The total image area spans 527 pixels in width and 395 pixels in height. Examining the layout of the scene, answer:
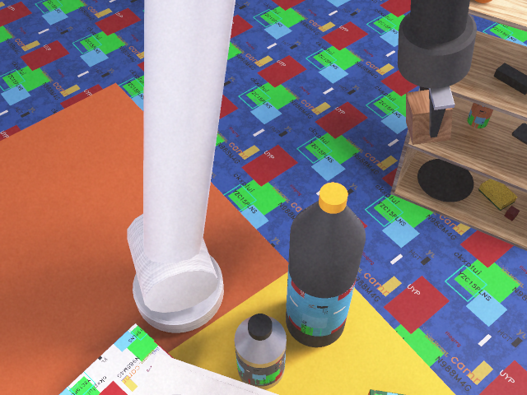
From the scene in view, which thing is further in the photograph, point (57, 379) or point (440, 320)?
point (440, 320)

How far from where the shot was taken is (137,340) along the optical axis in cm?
80.0

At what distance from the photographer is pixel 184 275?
2.517 ft

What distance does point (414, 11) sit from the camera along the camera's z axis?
62.8 cm

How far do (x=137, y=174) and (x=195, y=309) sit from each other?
0.306 metres

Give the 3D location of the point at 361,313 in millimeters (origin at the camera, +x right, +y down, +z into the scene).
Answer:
(146, 173, 889)

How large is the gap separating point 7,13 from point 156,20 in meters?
2.616

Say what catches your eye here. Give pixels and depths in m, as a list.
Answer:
- cube (422, 119): 0.755 m

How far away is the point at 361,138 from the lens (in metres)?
2.296

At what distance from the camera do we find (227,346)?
0.860m

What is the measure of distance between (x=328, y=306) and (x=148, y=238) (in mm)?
242

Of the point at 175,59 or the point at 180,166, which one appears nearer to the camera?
the point at 175,59

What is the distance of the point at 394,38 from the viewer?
2.647 m

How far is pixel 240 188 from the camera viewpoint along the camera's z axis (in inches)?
84.89

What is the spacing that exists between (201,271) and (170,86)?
0.300 meters

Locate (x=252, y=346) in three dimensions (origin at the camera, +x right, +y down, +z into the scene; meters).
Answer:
(-0.014, 0.185, 0.740)

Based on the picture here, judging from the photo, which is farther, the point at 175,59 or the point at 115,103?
the point at 115,103

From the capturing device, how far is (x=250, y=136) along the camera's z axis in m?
2.307
